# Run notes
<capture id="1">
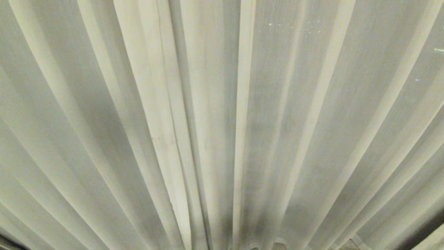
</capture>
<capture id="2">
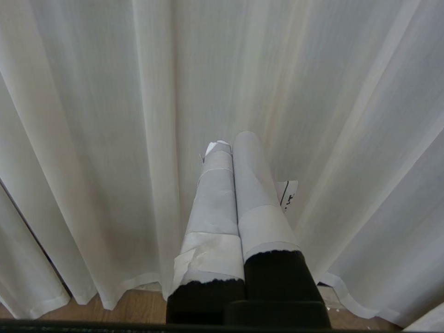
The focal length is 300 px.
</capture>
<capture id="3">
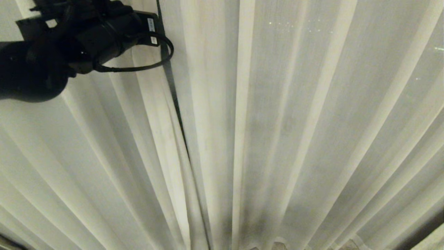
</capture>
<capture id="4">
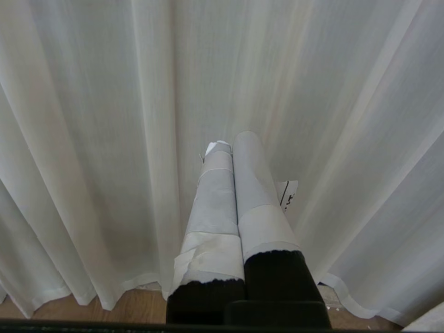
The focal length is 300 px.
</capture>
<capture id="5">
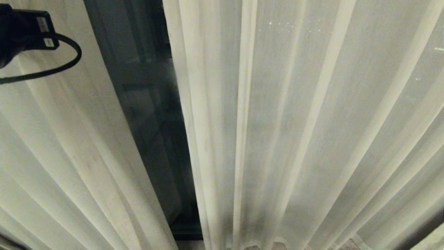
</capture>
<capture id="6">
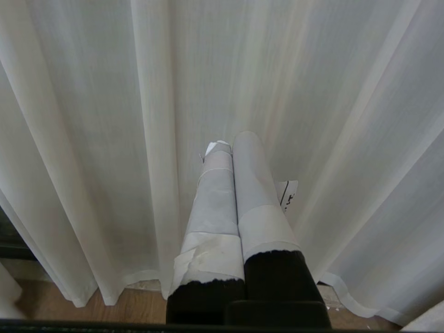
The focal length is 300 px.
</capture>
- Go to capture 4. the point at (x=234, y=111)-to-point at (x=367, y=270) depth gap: 37 centimeters
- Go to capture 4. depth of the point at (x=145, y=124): 53 centimeters
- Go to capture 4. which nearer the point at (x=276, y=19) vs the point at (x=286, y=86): The point at (x=276, y=19)
